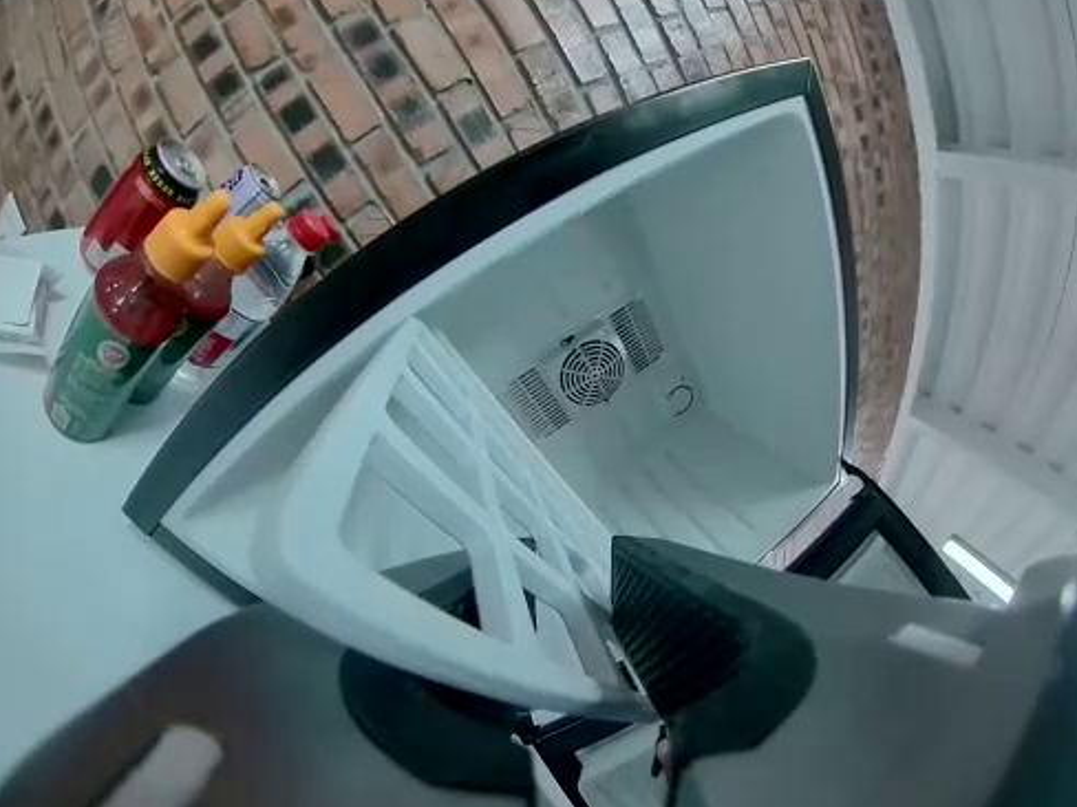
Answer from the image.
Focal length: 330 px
gripper aperture needed for the round fan vent? No need to be exact. Reply in plain English. Around 8 centimeters across.
I'd like the distance from the camera to the round fan vent. No need to be exact. Reply in plain English. Depth: 38 centimeters.
